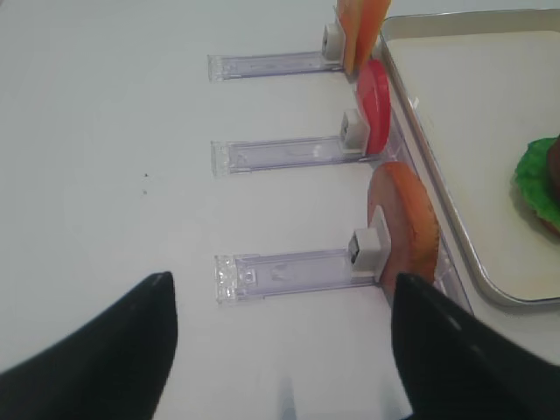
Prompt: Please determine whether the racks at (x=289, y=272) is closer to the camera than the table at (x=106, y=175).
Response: Yes.

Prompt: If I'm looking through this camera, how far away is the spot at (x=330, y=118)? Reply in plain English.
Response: Maybe 447 mm.

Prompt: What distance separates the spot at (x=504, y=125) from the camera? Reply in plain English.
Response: Close to 420 mm.

